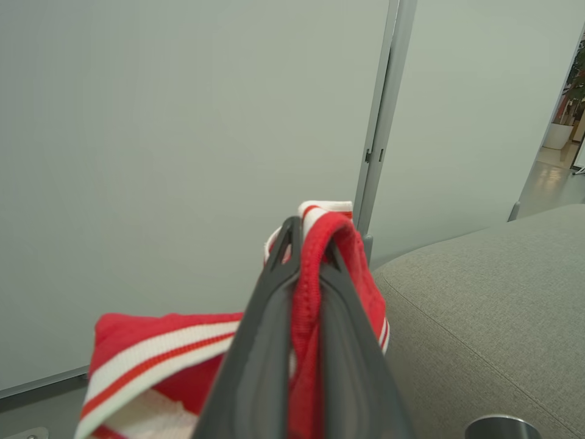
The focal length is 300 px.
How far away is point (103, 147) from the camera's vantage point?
460mm

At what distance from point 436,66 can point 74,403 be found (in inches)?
44.69

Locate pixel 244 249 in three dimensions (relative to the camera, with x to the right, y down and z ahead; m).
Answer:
(-0.107, 0.067, 0.685)

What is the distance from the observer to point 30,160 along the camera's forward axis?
419mm

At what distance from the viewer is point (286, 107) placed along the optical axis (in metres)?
0.591

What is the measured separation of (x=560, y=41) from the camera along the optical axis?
986 millimetres

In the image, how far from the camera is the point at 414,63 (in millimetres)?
703

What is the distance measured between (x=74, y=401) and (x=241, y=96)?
70.2cm

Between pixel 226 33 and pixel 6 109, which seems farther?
pixel 226 33

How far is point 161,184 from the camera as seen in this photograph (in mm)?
529

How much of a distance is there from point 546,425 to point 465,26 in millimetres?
855

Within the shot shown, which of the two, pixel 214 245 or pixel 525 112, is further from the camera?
pixel 525 112

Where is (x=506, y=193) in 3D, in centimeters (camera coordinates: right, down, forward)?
(92.8, -11.2, 125.6)

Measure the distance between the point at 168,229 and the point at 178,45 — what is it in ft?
1.047

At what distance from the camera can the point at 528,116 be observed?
3.537 feet

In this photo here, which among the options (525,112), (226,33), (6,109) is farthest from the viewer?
(525,112)

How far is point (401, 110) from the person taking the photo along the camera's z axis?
74.9 cm
